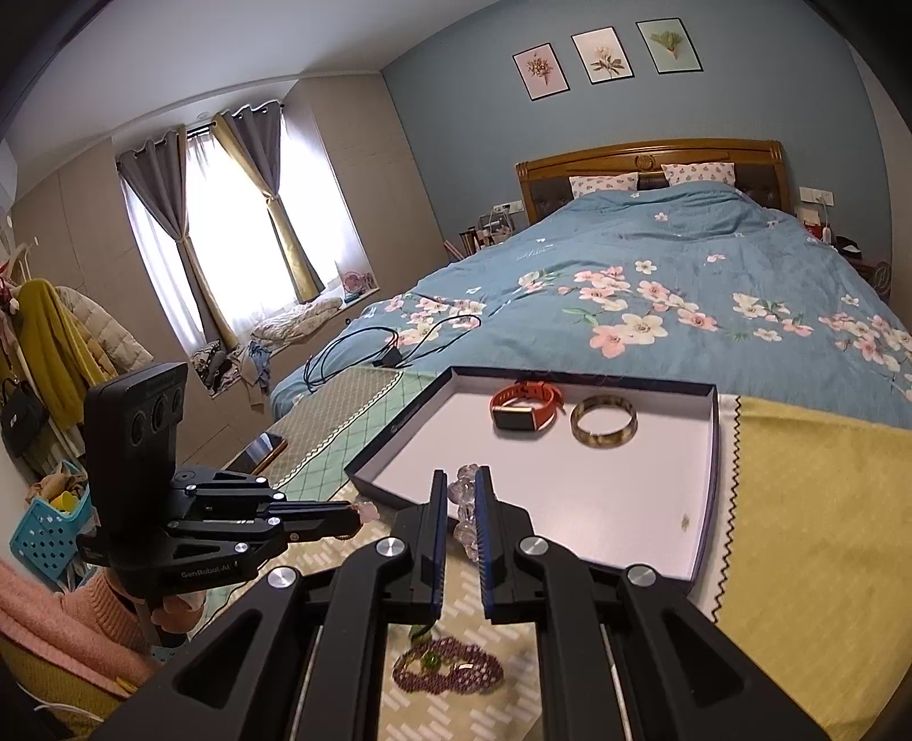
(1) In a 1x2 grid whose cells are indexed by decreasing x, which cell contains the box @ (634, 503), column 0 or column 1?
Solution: column 0
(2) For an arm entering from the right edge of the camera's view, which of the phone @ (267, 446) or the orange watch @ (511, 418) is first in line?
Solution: the orange watch
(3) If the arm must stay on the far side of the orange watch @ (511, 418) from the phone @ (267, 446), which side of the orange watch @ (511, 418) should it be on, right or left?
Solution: right
